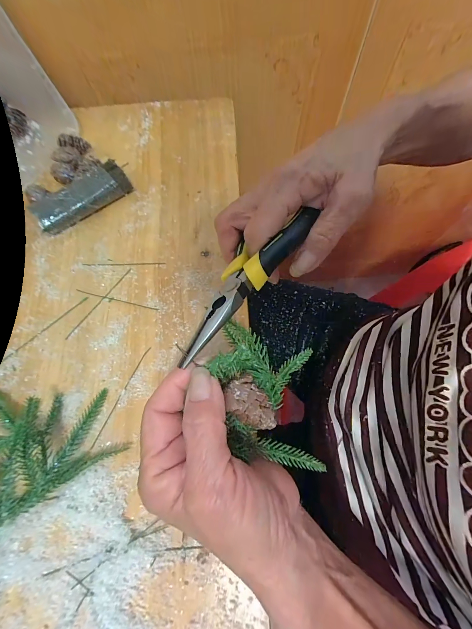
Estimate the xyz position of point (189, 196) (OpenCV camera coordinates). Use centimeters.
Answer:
(-5.4, -13.6, 31.2)

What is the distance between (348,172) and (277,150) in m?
0.39

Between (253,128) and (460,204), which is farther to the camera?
(460,204)

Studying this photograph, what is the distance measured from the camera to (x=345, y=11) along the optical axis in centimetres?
34.3

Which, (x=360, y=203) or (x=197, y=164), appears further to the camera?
(x=197, y=164)

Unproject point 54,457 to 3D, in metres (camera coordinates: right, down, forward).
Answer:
(-0.137, 0.108, 0.204)

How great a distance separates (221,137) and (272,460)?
364mm

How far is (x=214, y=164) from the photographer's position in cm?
32.7

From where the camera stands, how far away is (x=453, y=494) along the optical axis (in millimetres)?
164

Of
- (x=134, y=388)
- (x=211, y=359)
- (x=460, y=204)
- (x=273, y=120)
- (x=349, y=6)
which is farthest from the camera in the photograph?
(x=460, y=204)

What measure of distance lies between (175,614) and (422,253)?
3.661 ft

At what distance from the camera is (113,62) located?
373 mm

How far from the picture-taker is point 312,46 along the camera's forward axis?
14.80 inches

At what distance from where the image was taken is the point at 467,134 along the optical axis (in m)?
0.23

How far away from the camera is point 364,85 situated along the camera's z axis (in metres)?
0.41

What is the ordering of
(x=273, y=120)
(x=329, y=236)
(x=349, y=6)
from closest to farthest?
(x=329, y=236) < (x=349, y=6) < (x=273, y=120)

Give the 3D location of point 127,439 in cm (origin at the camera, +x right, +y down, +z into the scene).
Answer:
(-9.1, 10.4, 22.4)

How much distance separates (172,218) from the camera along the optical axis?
0.30 meters

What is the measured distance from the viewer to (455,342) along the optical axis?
0.20m

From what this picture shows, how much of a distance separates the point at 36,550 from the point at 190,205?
333 millimetres

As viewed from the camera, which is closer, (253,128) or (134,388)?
(134,388)

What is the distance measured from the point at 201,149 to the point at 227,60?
166 millimetres

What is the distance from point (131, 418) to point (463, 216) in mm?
1110
